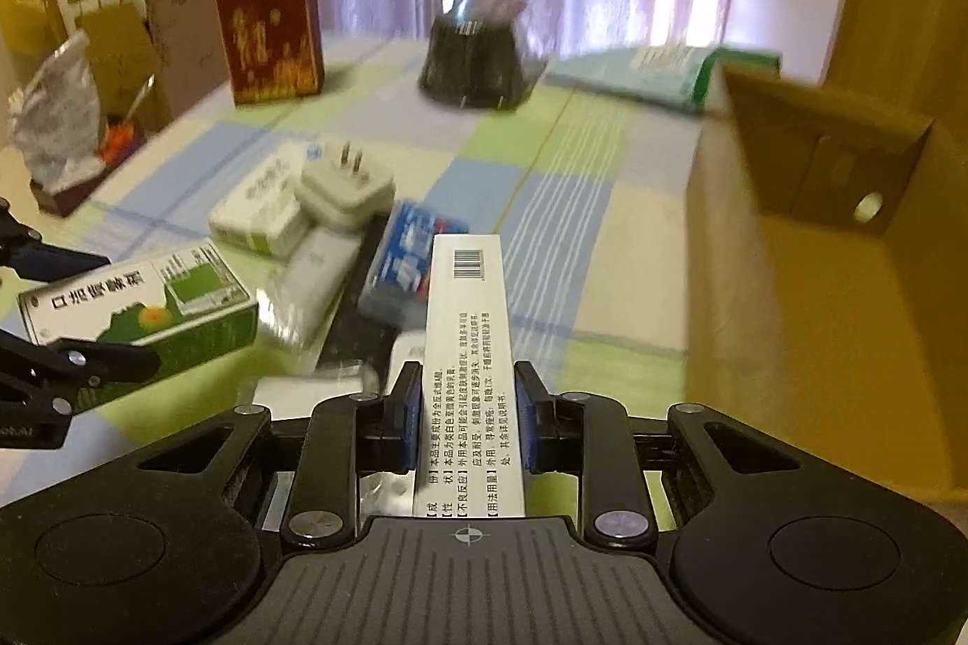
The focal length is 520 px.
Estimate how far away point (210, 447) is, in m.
0.077
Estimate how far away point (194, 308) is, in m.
0.220
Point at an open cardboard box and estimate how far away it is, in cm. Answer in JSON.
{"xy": [840, 297], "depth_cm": 32.9}
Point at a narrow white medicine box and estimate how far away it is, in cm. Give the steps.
Location: (468, 360)
Edges: (422, 375), (514, 375)
Apparent span = 514 - 422 = 92 px
Physical span ≈ 2.3 cm
Depth = focal length · physical span / apparent span = 520 · 2.3 / 92 = 13.0 cm
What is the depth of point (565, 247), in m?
0.378
